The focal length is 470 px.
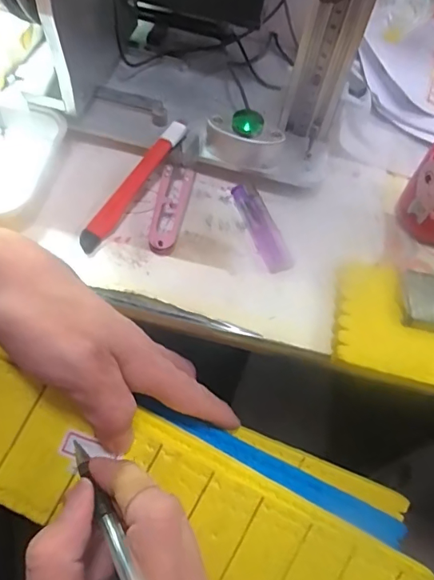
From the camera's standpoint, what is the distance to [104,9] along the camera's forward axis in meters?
0.343

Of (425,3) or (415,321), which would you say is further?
(425,3)

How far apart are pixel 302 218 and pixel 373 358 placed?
0.119 metres

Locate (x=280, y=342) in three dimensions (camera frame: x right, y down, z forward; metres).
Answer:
(0.042, 0.034, 0.304)

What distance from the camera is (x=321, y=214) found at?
13.87 inches

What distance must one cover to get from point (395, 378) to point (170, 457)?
5.69 inches

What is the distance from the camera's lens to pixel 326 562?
0.295m

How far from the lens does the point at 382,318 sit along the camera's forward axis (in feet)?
0.994

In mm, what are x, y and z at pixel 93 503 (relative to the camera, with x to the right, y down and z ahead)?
(-58, 101, 224)

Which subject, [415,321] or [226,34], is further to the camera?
[226,34]

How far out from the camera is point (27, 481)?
26.7 cm

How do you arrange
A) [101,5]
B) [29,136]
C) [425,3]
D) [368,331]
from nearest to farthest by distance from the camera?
[368,331] < [101,5] < [29,136] < [425,3]

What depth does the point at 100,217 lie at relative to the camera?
1.094 feet

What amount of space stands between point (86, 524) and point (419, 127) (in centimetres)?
39.4

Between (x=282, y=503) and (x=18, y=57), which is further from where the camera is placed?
(x=18, y=57)

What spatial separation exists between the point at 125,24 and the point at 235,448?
1.140 feet

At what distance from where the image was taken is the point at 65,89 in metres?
0.335

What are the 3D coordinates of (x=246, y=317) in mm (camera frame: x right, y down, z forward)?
(20, 18, 309)

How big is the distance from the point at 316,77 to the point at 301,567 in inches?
12.86

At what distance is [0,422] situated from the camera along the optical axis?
0.859ft

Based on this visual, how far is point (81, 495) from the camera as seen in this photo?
22.6 centimetres

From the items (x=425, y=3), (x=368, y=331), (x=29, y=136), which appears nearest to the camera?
(x=368, y=331)

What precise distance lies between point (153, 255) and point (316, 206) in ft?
0.427
